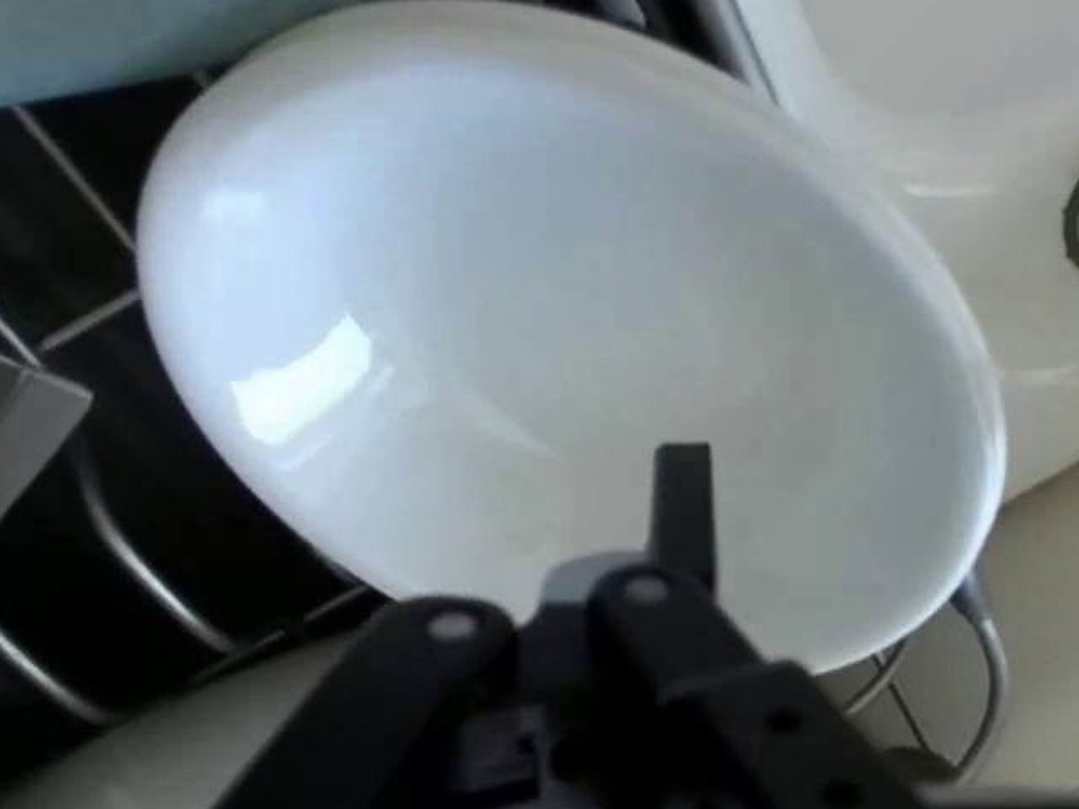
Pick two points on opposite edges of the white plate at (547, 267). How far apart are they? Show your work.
Actual size ~ 11.8 cm
Edges: (138, 245), (1000, 394)
Size in pixels = sqrt((1000 - 138)**2 + (394 - 245)**2) = 875 px
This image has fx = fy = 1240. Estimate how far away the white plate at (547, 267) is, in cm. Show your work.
Distance = focal length * actual size / size in pixels = 1240 * 11.8 / 875 = 16.7 cm
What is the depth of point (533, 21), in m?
0.14
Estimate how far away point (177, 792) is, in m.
0.25
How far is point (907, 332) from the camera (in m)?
0.16
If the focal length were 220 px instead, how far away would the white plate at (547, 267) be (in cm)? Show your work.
Distance = focal length * actual size / size in pixels = 220 * 11.8 / 875 = 3.0 cm
